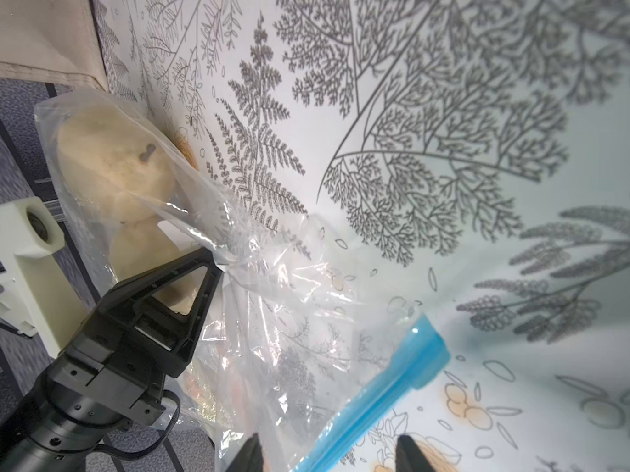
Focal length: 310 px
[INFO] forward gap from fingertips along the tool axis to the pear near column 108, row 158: 5.9 in
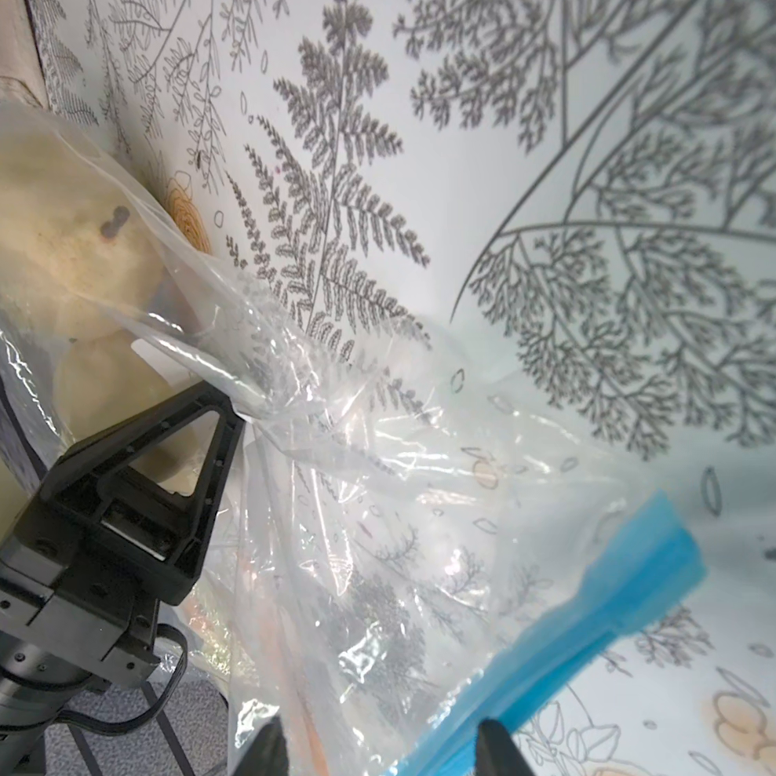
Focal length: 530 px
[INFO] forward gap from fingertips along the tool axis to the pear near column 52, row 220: 5.7 in
